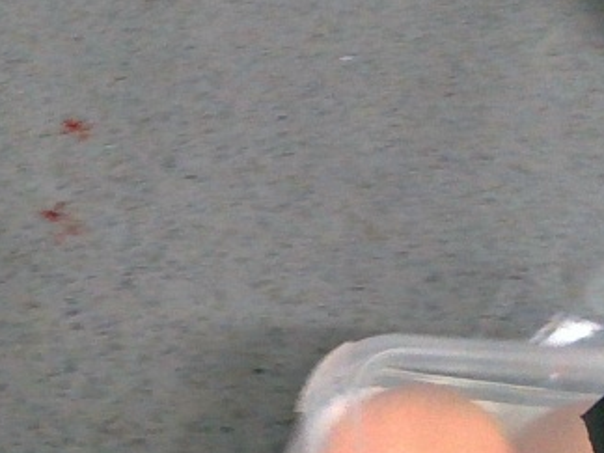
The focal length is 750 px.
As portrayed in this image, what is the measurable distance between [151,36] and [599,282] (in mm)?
202

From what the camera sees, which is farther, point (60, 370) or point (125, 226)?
point (125, 226)

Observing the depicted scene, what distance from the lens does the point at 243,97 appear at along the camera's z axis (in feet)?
0.99

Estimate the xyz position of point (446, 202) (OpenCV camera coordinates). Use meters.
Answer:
(0.053, -0.009, 0.287)

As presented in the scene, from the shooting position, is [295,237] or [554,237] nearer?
[295,237]

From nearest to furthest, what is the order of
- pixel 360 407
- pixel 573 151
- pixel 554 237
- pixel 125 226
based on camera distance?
pixel 360 407 → pixel 125 226 → pixel 554 237 → pixel 573 151

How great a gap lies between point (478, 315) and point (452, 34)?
0.529ft

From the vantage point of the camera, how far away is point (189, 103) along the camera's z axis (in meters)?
0.29

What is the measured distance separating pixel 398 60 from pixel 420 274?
0.12 metres

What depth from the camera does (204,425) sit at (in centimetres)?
20.9

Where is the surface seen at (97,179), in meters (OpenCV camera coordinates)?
(-0.073, -0.017, 0.259)

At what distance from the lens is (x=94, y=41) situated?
0.31 m

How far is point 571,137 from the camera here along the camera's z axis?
12.94 inches

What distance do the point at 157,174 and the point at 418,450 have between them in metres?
0.15

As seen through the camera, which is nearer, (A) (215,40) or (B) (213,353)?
(B) (213,353)

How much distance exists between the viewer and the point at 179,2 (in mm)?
338

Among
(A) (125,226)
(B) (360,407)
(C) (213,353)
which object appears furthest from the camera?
(A) (125,226)

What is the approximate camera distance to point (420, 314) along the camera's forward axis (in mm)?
250

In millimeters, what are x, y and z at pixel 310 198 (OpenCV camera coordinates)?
(2, -10, 274)

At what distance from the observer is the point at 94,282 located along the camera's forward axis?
23.2cm

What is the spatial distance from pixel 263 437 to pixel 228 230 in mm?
76

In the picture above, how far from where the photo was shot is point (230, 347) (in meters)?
0.23

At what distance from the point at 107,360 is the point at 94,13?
0.17 metres
